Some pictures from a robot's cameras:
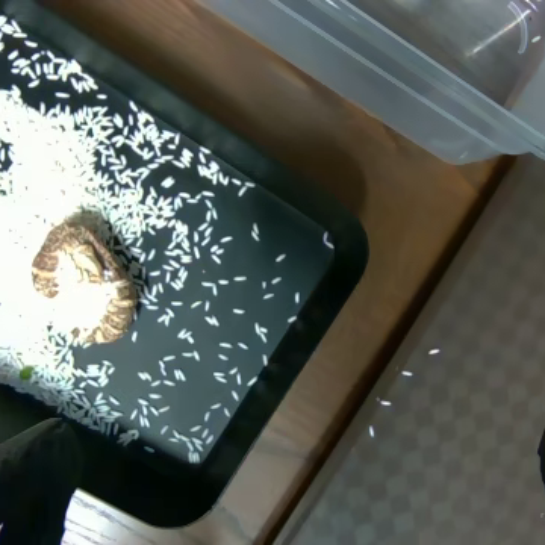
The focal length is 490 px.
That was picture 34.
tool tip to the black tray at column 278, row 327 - 19.1 cm.
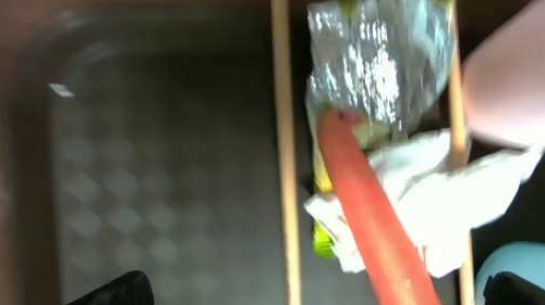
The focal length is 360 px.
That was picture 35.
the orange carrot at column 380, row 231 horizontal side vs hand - Right.
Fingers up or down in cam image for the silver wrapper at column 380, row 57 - Up.
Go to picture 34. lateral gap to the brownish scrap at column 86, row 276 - Left by 11.3 cm.
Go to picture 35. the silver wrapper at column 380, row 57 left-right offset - Right by 2.9 cm.
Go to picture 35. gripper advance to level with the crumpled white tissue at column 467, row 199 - 8.3 cm.
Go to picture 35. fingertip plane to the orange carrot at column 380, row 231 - 7.0 cm.
